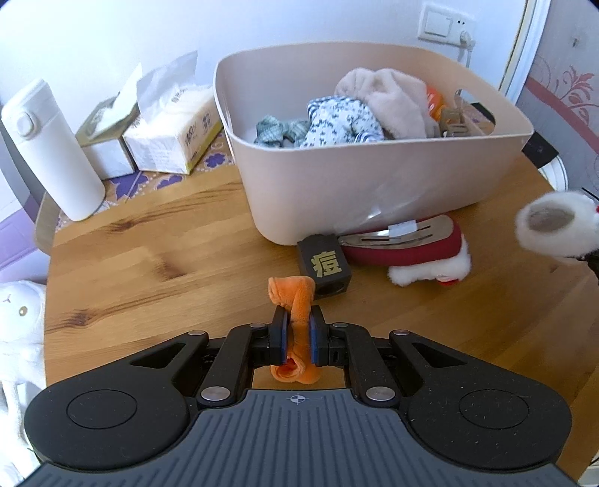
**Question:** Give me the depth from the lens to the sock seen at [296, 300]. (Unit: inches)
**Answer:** Approximately 4.9 in

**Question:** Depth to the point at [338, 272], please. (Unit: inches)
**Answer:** Approximately 8.2 in

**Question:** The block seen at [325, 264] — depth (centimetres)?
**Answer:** Approximately 21.1 cm

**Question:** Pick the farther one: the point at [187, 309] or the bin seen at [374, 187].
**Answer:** The point at [187, 309]

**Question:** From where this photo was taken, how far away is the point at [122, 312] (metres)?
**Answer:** Approximately 0.218 m

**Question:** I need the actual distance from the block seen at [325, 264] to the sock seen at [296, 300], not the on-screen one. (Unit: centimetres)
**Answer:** Approximately 8.9 cm

